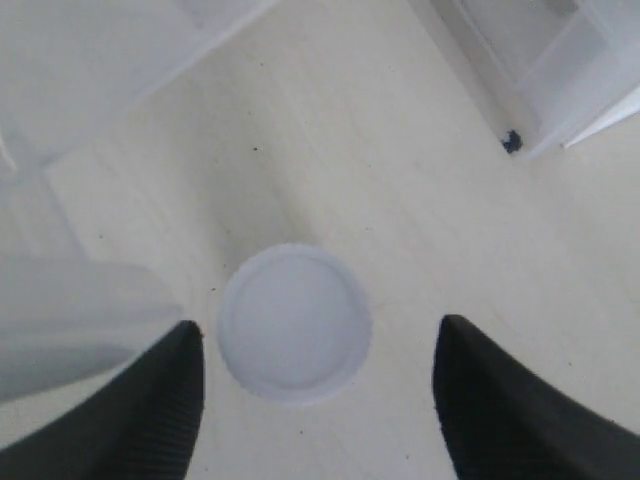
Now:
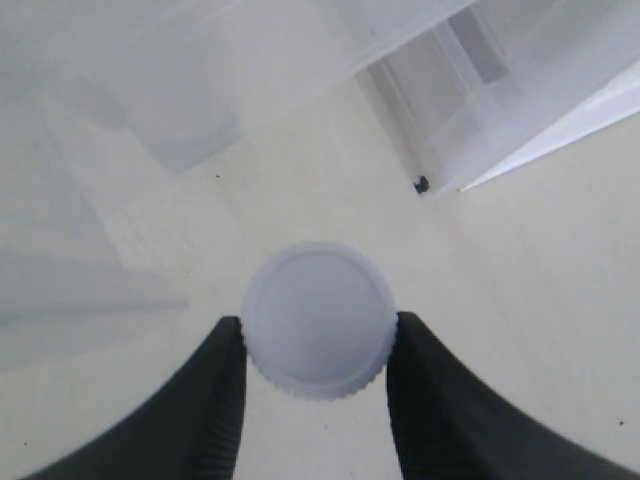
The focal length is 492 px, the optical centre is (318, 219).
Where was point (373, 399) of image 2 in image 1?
hidden
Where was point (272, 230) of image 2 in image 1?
[327, 209]
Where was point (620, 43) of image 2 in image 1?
out of view
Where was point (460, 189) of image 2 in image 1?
[564, 144]
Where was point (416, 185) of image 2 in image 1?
[505, 143]
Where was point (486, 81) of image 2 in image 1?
out of view
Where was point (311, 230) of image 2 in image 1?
[374, 207]
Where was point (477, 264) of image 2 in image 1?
[592, 238]
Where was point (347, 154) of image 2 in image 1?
[414, 112]
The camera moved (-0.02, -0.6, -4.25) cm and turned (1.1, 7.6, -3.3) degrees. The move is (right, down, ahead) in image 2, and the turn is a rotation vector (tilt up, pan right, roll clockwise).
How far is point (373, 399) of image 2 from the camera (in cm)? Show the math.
Same point in image 1: hidden, so can't triangulate
Depth by eye ≈ 22.5 cm
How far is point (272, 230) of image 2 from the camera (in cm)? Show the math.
Same point in image 1: (327, 209)
Lens distortion: small
With the camera's turn undone = (327, 209) rotated by (-1.1, -7.6, 3.3) degrees = (262, 217)
Disparity in y = 217 − 230 = -13 px
Pixels from centre = 217 − 219 = -2 px
Depth = (focal length × move down − pixels from centre × move ahead) / disparity = (492 × (-0.6) − (-2) × (-4.25)) / (-13) = (-295.2 − 8.5) / (-13) = -303.7 / (-13) = 23.4 cm
